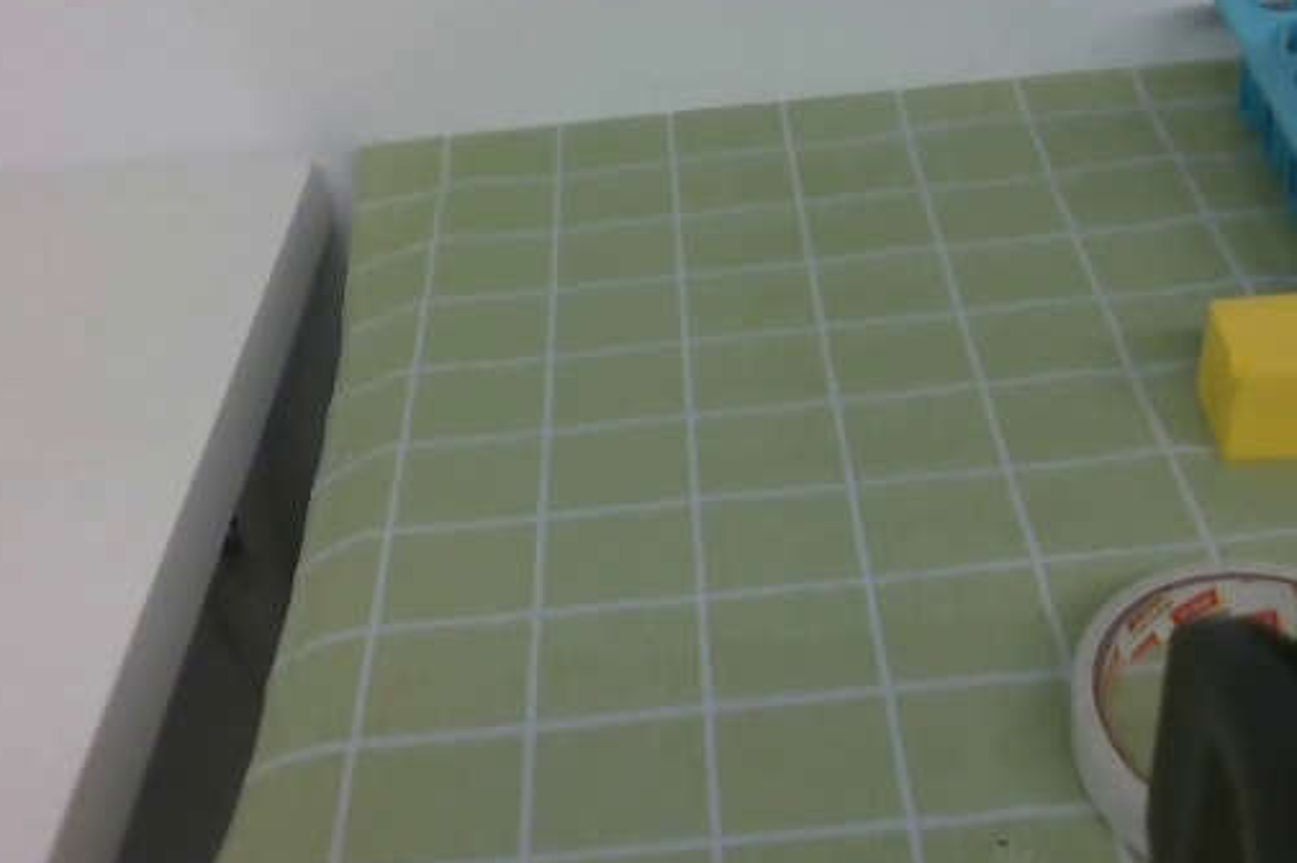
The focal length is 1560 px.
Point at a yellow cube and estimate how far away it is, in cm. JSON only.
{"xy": [1282, 368], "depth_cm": 47.1}
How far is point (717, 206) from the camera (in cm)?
64.9
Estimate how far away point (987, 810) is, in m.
0.400
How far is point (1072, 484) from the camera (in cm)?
49.3
